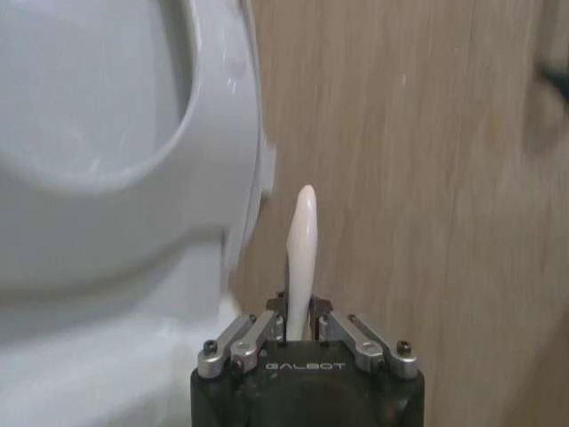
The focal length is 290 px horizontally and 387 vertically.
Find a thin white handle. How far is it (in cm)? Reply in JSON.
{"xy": [303, 235], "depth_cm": 20.7}
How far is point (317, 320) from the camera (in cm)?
18.6
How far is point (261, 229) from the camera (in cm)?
74.8
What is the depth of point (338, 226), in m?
0.613
